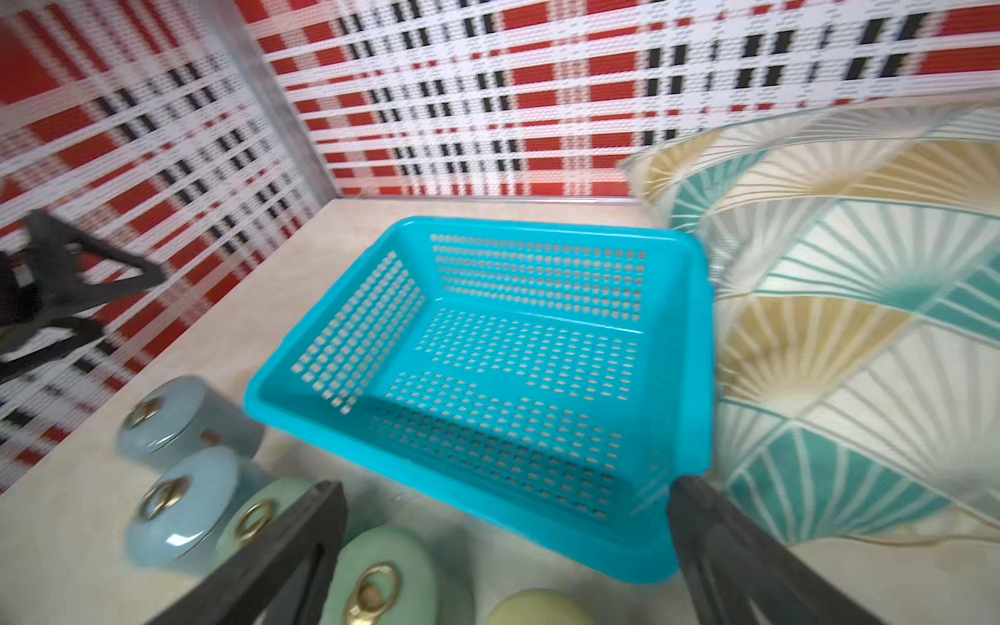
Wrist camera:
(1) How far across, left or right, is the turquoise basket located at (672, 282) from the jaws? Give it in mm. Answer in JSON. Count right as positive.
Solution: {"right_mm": 161}
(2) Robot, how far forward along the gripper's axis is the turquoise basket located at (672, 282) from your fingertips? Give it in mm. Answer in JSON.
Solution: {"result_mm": 248}
